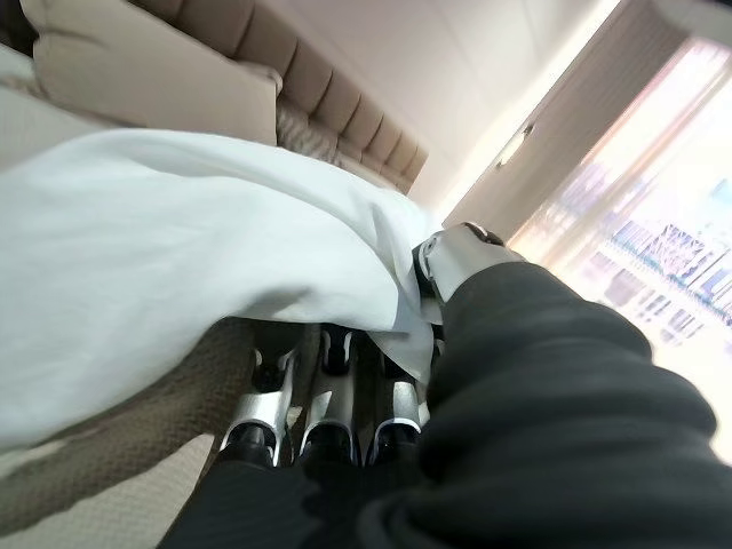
Query: Along the viewing direction, how far away is the spot at (426, 315)?
Result: The depth is 3.8 inches.
